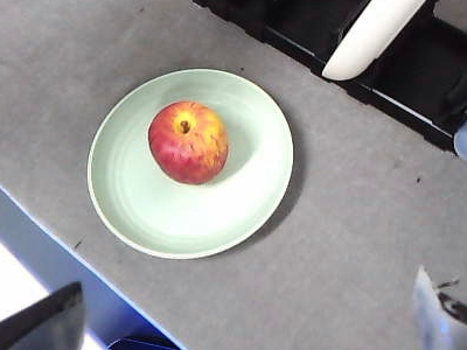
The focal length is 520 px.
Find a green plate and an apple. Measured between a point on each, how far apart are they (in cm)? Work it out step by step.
Green plate: at (166, 217), depth ≈ 50.3 cm
Apple: at (189, 144), depth ≈ 45.7 cm
Difference in the image plane ≈ 7.2 cm
Depth difference = 50.3 − 45.7 = 4.6 cm
Total distance = √(difference in the image plane² + depth difference²) = √(7.2² + 4.6²) = 8.5 cm
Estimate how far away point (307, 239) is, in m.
0.487
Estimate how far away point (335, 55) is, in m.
0.413
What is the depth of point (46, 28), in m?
0.609
